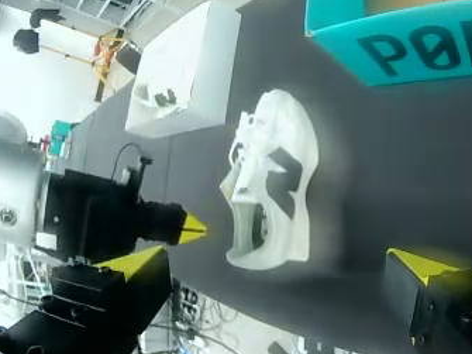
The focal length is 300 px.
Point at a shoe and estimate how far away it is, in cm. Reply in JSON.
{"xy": [272, 157], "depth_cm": 42.2}
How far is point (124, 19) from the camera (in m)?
4.21
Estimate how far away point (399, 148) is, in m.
0.38
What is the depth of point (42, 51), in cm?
332.0
